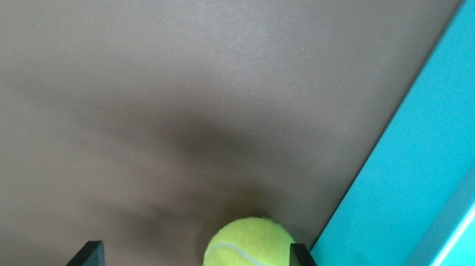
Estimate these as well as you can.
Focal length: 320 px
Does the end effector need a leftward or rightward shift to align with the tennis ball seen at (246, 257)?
Right.
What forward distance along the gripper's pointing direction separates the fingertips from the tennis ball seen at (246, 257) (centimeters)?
1.8cm.
